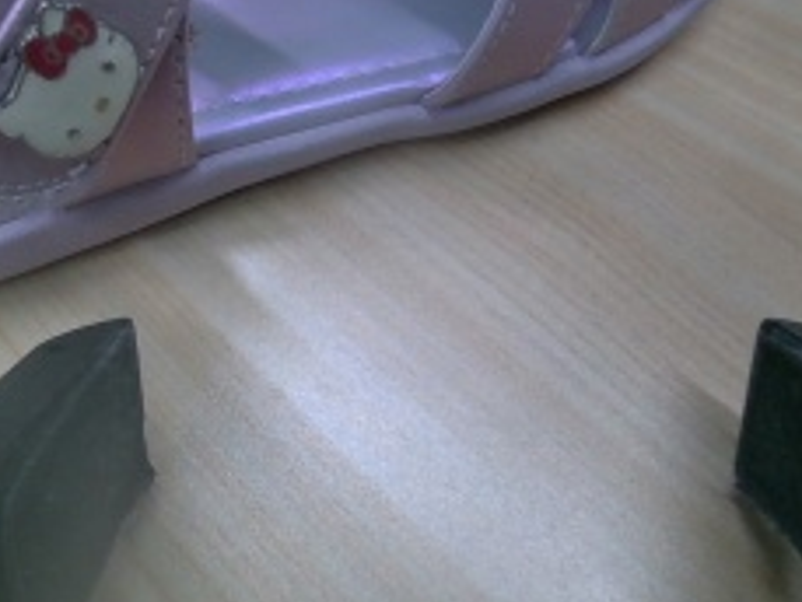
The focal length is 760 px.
What translation vector, in cm, points from the camera to the cartoon cat badge? Axes: x right, y down, z forward. [-3.2, -2.2, 7.9]
so where's the purple sandal relative to the camera? x, y, z please, in cm, axes x right, y down, z forward. [-2.7, -2.8, 8.1]
